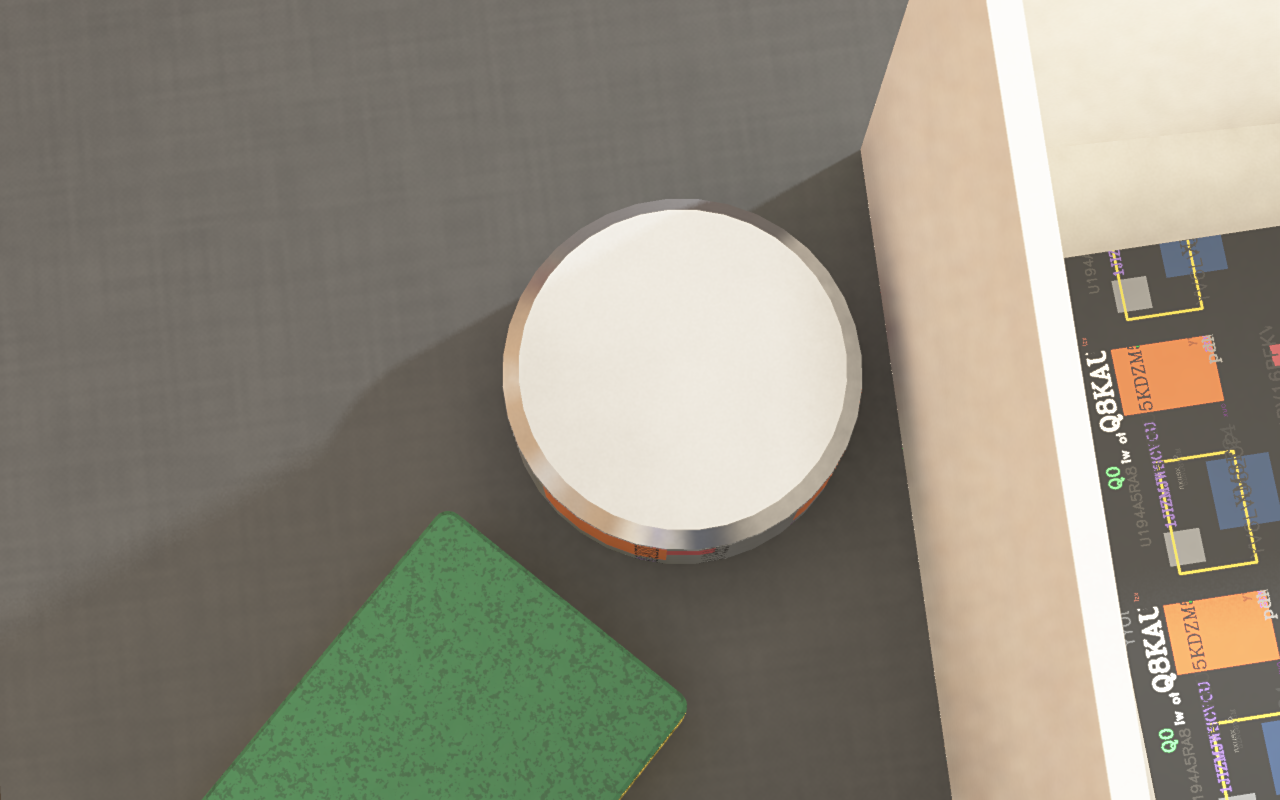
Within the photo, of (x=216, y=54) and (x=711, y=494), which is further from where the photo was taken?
(x=216, y=54)

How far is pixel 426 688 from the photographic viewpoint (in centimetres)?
47.4

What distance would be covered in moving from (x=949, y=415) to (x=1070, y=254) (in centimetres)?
9.9

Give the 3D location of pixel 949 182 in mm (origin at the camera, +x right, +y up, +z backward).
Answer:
(62, 43, -412)

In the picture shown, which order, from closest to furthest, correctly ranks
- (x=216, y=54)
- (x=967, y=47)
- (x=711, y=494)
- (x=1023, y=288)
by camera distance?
(x=1023, y=288) → (x=967, y=47) → (x=711, y=494) → (x=216, y=54)

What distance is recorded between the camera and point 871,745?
0.499 meters

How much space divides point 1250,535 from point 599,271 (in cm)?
16.7

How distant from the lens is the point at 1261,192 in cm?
52.5

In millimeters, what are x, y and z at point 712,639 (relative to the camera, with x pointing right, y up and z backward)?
(18, -59, -505)

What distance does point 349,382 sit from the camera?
1.699 feet

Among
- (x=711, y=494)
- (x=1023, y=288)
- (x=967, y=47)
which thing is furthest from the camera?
(x=711, y=494)

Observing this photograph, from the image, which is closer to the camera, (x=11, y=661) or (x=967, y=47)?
(x=967, y=47)

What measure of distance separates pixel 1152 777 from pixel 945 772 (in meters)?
0.049

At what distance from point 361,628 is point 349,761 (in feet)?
0.100

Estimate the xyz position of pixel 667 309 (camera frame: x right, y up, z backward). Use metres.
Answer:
(0.006, 0.021, -0.485)

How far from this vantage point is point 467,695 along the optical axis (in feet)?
1.553

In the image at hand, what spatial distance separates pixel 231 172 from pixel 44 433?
3.19 inches

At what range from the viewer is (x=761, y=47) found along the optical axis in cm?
53.6

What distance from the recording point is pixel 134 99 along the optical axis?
533mm

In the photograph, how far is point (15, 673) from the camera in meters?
0.503

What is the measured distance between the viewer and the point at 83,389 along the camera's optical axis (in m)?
0.517

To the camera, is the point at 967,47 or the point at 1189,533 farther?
the point at 1189,533

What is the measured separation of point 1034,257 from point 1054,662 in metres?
0.072
